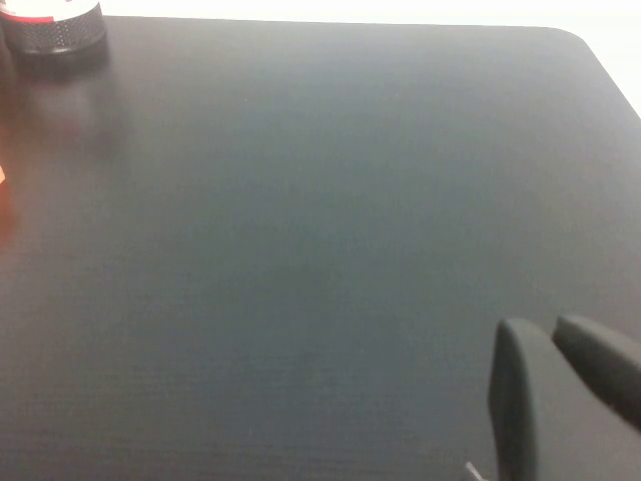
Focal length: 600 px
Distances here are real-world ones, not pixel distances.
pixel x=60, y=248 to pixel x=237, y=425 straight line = 0.144 m.
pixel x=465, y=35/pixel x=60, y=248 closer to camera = Pixel x=60, y=248.
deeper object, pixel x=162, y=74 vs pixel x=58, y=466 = Pixel x=162, y=74.
